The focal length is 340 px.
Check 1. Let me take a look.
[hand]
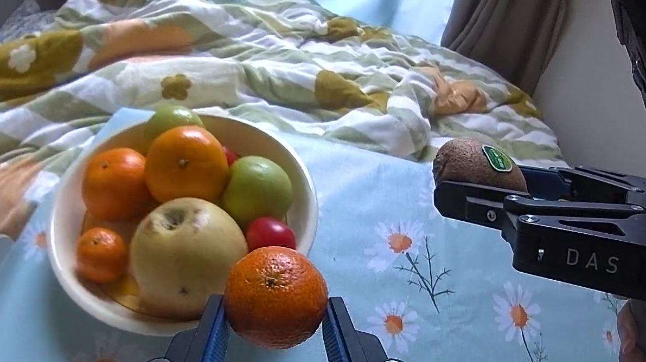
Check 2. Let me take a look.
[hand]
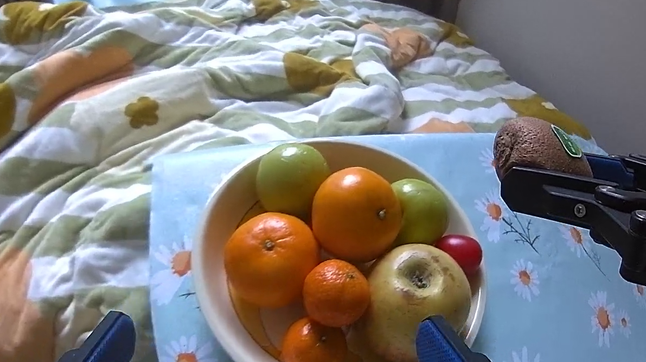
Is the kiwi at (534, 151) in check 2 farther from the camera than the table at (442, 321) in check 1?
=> No
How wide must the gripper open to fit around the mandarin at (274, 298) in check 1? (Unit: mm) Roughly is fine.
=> 35 millimeters
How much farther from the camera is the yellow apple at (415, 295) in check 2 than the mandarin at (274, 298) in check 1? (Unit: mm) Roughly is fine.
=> 54 millimeters
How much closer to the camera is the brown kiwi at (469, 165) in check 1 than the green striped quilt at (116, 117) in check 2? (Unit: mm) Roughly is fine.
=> 396 millimeters
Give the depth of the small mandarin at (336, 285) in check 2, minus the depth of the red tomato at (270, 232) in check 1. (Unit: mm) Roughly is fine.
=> -35 millimeters
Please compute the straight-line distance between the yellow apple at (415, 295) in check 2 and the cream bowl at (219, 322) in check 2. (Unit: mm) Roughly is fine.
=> 106 millimeters
